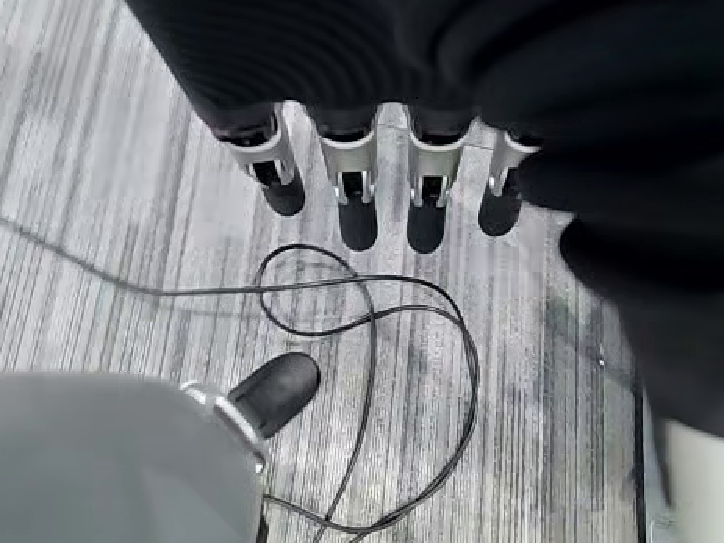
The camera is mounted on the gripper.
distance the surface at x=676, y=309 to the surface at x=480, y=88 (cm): 4.0
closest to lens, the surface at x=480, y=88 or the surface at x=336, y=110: surface at x=480, y=88
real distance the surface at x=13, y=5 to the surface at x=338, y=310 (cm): 46.4
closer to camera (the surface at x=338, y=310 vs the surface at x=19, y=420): surface at x=19, y=420
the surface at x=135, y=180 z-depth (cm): 54.0
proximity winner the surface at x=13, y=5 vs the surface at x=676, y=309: surface at x=676, y=309
